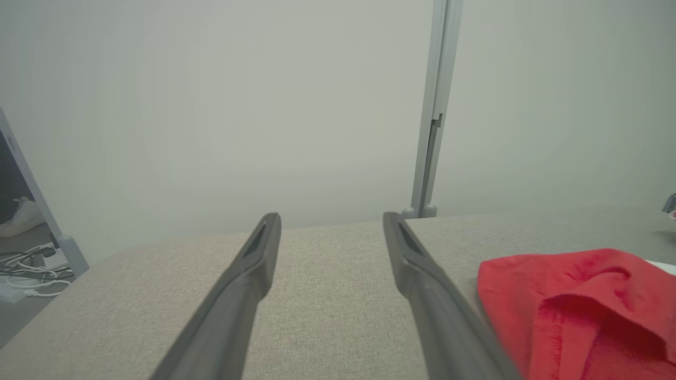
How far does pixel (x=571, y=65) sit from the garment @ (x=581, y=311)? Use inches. 30.7 inches.
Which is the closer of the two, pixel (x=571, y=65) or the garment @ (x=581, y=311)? The garment @ (x=581, y=311).
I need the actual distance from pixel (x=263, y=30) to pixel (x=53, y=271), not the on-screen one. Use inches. 44.0 inches.
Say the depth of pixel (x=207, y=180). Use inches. 25.8 inches.
